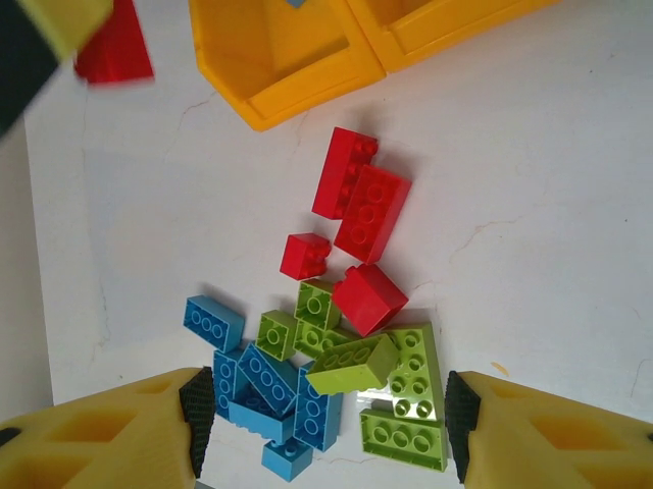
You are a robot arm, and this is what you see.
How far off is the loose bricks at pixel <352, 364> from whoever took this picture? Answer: Around 0.275 meters
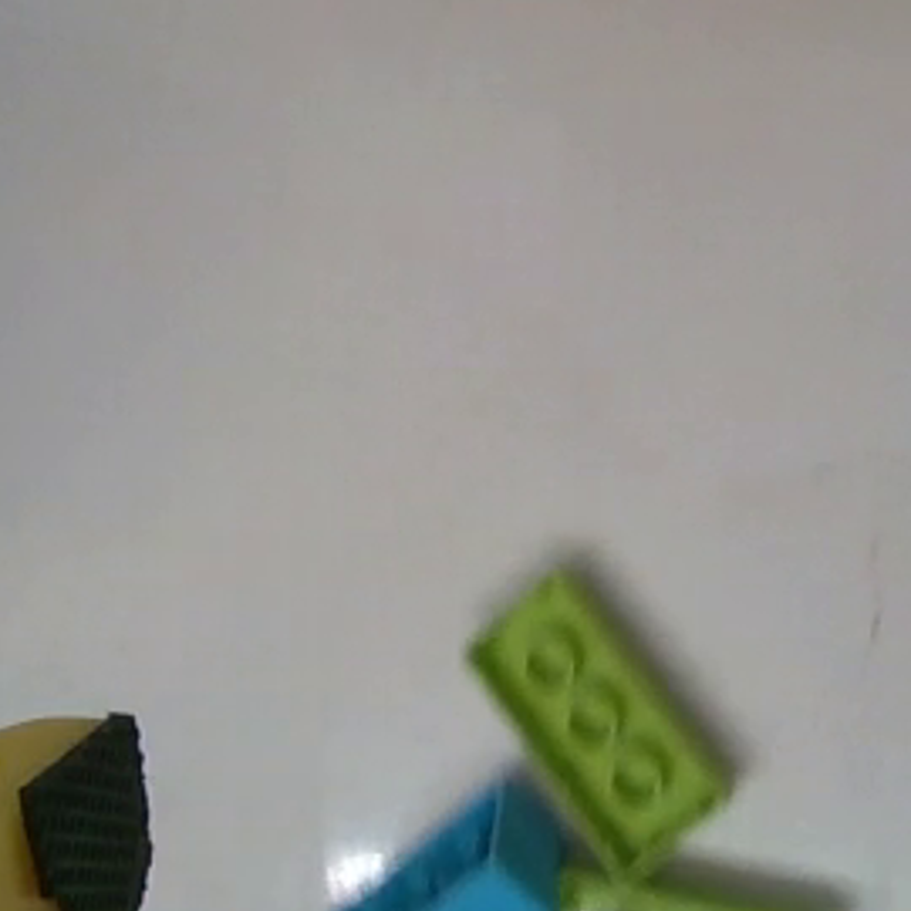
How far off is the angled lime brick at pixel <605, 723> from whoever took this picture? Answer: Around 0.303 meters
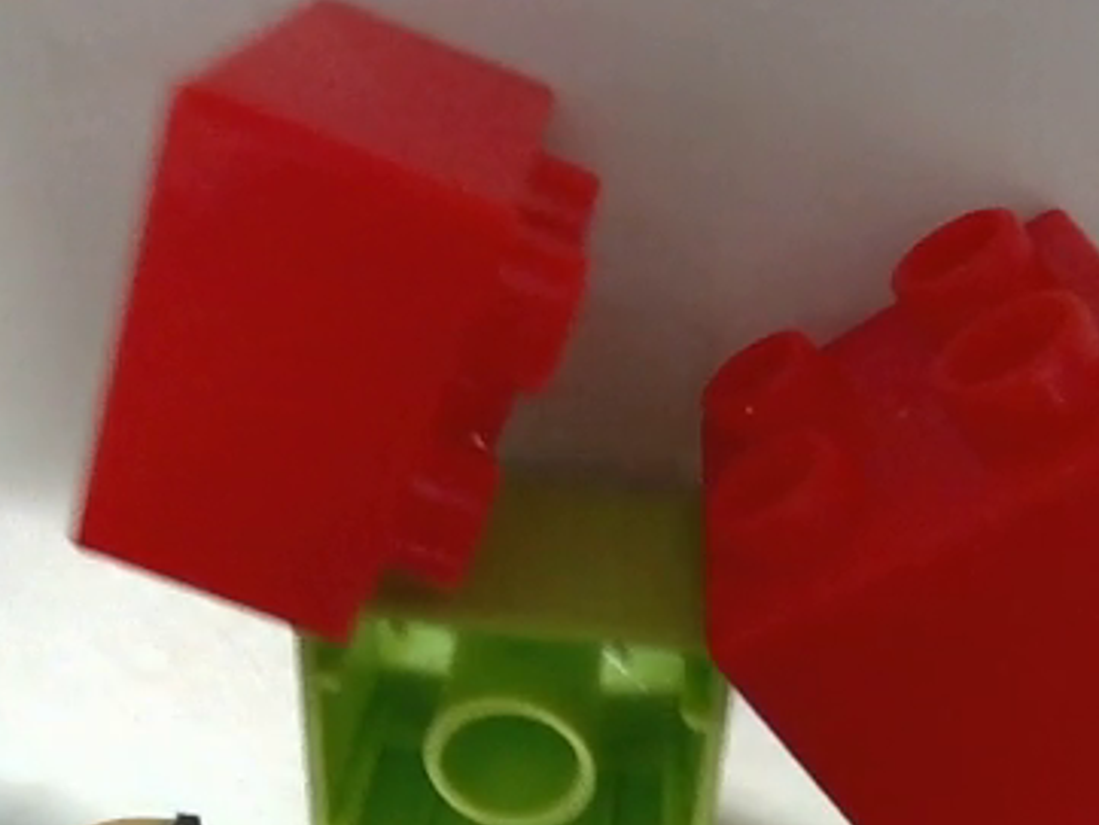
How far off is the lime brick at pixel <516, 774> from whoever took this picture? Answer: Around 0.095 meters
